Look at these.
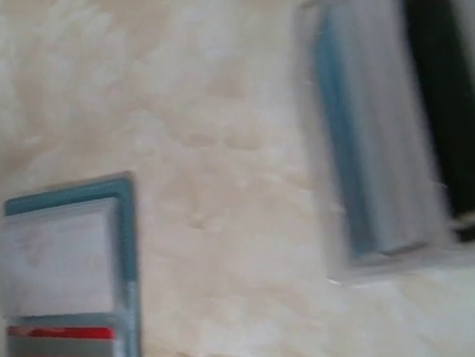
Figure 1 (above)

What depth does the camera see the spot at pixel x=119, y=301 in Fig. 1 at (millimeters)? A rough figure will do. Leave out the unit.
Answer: 256
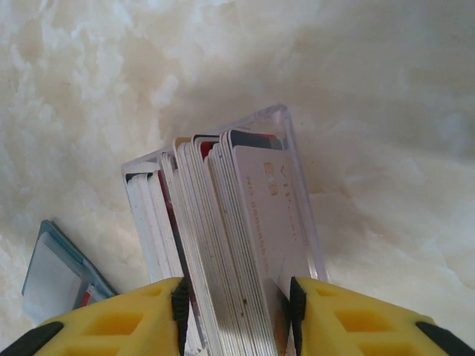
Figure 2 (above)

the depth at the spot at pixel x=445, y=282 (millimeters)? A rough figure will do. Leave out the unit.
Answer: 133
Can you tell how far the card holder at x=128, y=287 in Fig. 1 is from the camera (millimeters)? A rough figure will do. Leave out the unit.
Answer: 259
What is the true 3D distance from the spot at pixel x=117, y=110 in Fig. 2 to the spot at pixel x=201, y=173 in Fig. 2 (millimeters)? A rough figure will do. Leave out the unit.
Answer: 147
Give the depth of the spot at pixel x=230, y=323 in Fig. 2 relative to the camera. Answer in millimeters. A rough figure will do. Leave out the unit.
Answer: 99
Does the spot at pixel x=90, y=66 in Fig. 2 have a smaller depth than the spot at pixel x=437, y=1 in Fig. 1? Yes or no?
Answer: No
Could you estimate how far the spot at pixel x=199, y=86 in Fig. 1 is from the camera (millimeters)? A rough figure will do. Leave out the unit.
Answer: 261
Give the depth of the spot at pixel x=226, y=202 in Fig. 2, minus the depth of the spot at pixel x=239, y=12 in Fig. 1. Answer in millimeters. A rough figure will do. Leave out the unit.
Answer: -165
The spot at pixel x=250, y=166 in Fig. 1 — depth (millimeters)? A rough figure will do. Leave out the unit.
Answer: 241
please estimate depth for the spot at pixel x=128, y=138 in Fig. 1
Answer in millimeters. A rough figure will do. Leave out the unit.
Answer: 277
